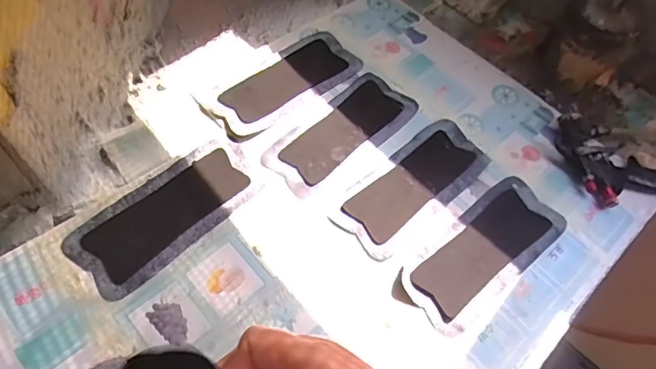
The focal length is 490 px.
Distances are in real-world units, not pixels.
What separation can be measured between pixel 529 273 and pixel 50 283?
0.526 metres

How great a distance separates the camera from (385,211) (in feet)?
1.932

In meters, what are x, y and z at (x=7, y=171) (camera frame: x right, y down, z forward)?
(-0.304, -0.012, 0.463)

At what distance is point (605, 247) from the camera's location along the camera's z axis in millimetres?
591

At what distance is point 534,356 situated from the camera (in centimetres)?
52.2

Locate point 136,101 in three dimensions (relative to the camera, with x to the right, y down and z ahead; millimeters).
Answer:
(-250, -108, 635)

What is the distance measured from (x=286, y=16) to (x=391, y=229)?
37.5 centimetres

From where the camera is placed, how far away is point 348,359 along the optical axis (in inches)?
9.34

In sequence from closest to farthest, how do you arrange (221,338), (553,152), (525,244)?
(221,338) → (525,244) → (553,152)

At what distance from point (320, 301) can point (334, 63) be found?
345mm

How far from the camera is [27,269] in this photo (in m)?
0.507

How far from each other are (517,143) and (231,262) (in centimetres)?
40.4

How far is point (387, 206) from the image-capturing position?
1.948 feet

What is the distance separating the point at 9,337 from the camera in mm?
477

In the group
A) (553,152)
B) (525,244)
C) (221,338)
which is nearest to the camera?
(221,338)

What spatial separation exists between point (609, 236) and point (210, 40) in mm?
591

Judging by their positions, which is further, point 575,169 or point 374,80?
point 374,80

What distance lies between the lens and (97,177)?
1.882 feet

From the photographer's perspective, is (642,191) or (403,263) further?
(642,191)

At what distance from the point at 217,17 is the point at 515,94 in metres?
0.453

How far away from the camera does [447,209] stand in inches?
23.84

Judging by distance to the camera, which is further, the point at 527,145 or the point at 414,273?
the point at 527,145

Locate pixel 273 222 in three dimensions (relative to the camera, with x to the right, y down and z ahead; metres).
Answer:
(-0.065, 0.045, 0.576)
